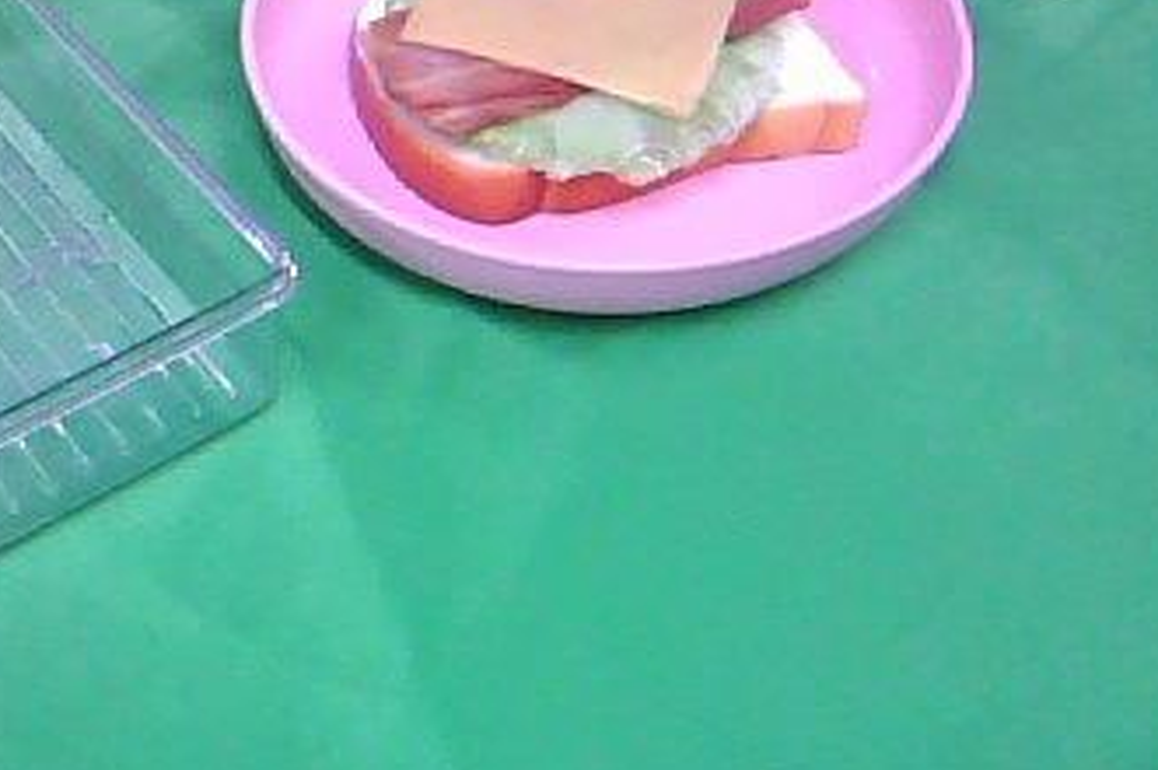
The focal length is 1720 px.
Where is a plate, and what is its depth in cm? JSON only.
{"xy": [743, 229], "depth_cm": 49.0}
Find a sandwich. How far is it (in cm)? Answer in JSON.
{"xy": [589, 54], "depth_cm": 49.3}
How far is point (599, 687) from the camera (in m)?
0.408
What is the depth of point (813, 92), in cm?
49.7
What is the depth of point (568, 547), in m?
0.432
